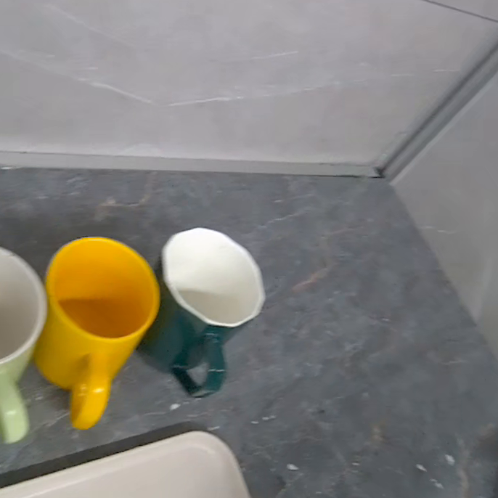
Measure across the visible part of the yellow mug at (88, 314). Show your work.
Actual size: about 11.2 cm
Endpoints: (52, 382), (126, 246)
Size in pixels = sqrt((126 - 52)^2 + (382 - 246)^2) = 155 px
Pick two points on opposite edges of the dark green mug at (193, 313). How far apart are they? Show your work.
Actual size: about 11.8 cm
Endpoints: (165, 370), (232, 238)
Size in pixels = sqrt((232 - 165)^2 + (370 - 238)^2) = 148 px
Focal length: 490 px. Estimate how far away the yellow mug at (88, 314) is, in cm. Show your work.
Distance from the camera = focal length * actual size / size in pixels = 490 * 11.2 / 155 = 35.4 cm
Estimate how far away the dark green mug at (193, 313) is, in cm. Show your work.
Distance from the camera = focal length * actual size / size in pixels = 490 * 11.8 / 148 = 39.1 cm
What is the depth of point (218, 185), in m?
0.61
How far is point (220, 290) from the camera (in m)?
0.42
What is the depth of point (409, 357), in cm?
58.9
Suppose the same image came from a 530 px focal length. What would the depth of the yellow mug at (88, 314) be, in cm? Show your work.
Distance from the camera = focal length * actual size / size in pixels = 530 * 11.2 / 155 = 38.3 cm
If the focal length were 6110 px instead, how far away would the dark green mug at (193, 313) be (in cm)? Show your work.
Distance from the camera = focal length * actual size / size in pixels = 6110 * 11.8 / 148 = 487.1 cm
